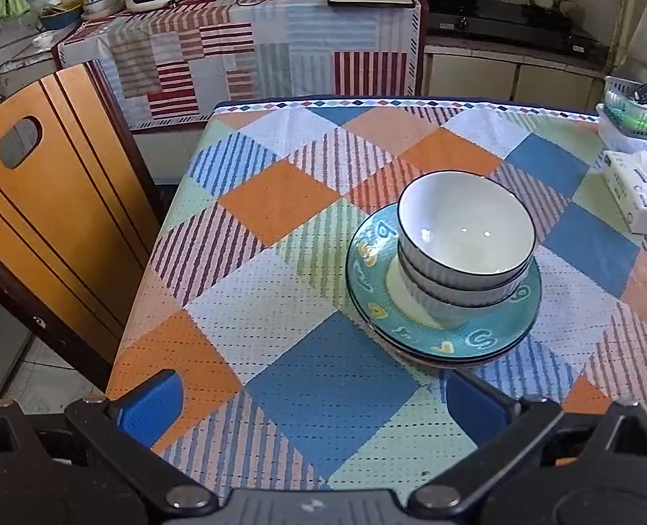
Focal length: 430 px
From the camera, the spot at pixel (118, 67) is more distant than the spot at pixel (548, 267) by 0.88 m.
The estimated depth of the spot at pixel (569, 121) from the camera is 0.69 m.
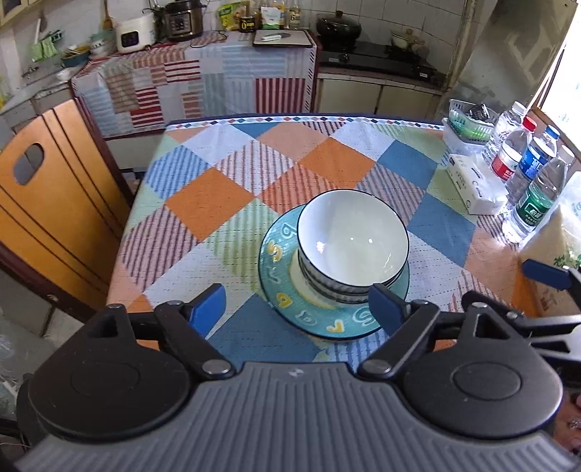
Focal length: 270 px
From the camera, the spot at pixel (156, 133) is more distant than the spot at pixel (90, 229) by 0.82 m.
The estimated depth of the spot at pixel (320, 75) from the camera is 1.19 m.
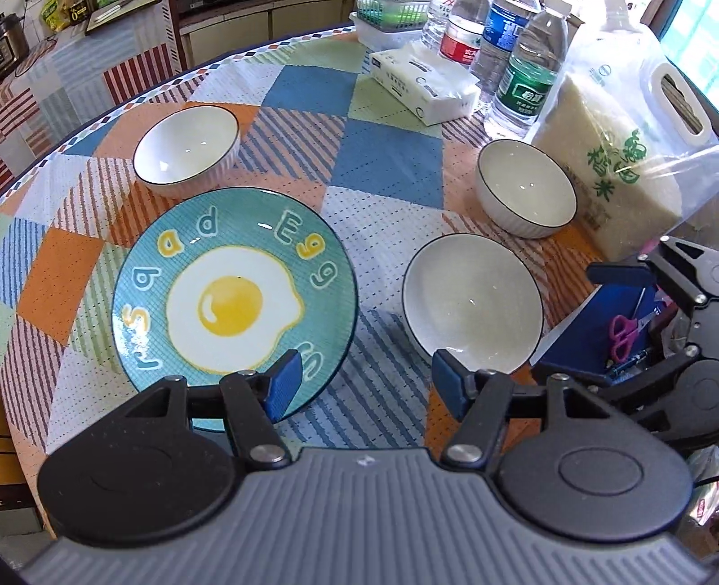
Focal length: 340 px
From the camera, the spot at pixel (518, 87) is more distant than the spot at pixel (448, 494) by 0.28 m.
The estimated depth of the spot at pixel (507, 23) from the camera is 0.29 m.
